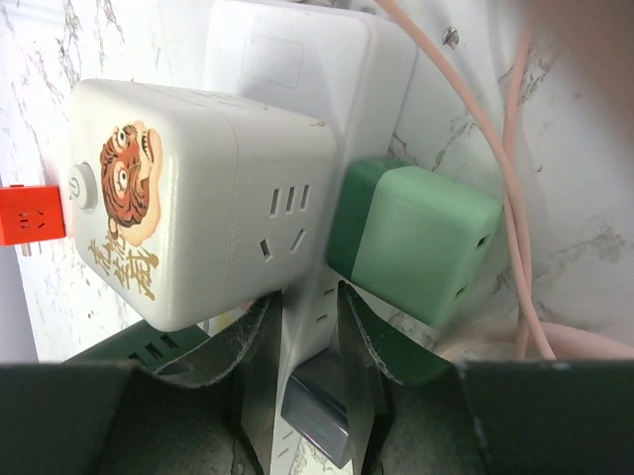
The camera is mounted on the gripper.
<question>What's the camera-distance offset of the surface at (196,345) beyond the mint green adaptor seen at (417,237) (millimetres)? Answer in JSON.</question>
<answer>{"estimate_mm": 39}</answer>
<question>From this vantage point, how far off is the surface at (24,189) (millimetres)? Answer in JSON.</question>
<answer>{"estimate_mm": 406}</answer>
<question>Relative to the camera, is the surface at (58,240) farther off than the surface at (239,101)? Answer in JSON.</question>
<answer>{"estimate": true}</answer>
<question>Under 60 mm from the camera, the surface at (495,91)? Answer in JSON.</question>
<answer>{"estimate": false}</answer>
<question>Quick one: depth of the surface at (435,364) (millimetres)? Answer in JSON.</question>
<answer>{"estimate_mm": 75}</answer>
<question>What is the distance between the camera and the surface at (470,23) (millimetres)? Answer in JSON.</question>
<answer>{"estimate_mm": 119}</answer>
